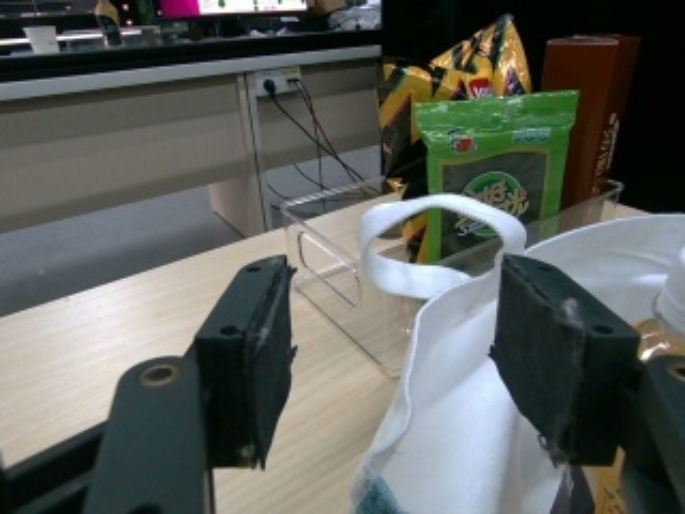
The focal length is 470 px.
Tell me the distance from the viewpoint to point (x=564, y=110). Measure in metres.
Answer: 0.329 m
Which one is more in the foreground, point (x=420, y=54) or point (x=195, y=300)?
Answer: point (x=195, y=300)
Find the depth of point (x=611, y=67). Measure in metres.
Answer: 0.318 m
What's the distance to point (x=412, y=463) from the camera position in metres?
Answer: 0.164 m
Please give distance of point (x=564, y=110) from point (x=195, y=300). Measure in metres.
Answer: 0.331 m
